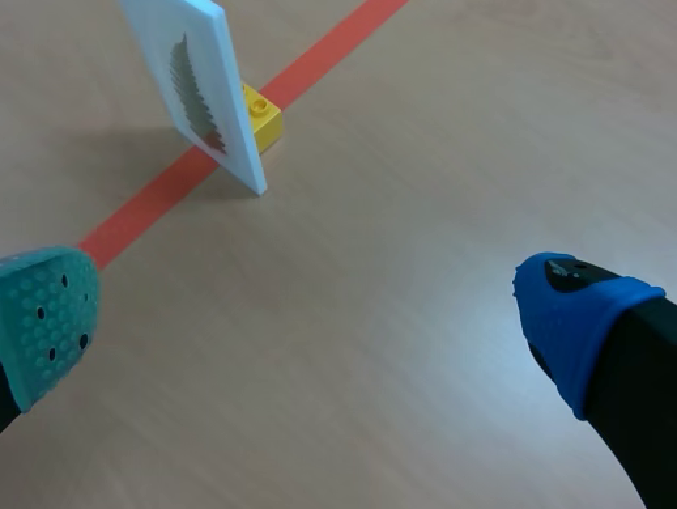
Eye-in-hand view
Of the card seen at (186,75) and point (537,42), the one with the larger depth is point (537,42).
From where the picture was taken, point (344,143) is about 0.290 m away.
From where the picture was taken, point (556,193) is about 0.274 m away.
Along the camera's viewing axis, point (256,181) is 0.267 m out.
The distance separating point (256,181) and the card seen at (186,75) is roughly 0.063 m.
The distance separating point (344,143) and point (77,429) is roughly 0.197 m.
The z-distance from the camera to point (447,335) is 0.248 m.
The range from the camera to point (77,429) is 0.238 m.
